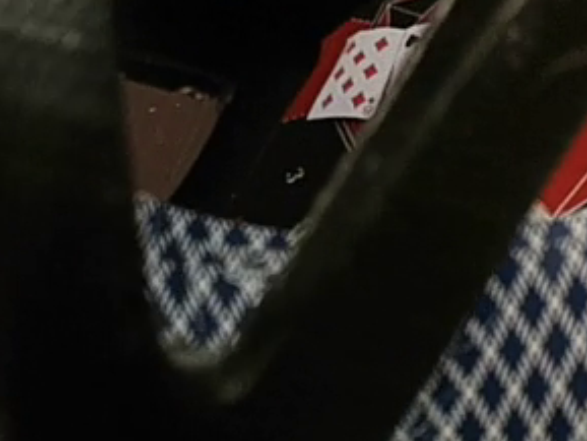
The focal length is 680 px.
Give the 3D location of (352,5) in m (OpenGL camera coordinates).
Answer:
(0.011, 0.039, -0.120)

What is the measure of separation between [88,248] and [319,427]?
17 millimetres

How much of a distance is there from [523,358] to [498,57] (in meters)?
0.02

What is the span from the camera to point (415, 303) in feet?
0.13

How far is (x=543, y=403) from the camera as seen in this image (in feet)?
0.15

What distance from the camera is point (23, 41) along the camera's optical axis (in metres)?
0.03

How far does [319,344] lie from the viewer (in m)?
0.04

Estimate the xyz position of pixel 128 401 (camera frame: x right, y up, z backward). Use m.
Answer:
(-0.009, -0.010, -0.036)

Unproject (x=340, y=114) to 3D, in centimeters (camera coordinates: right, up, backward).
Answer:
(3.4, 7.7, -49.6)

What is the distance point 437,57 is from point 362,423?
0.072 ft

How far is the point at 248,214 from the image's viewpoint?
1.621ft

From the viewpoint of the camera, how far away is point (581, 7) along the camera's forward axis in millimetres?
37

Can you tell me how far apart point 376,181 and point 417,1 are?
529mm

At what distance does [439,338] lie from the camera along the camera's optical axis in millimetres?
39

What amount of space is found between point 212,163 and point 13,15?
0.334ft

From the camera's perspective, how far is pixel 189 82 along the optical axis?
132mm

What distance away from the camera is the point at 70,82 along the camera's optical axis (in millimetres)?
31
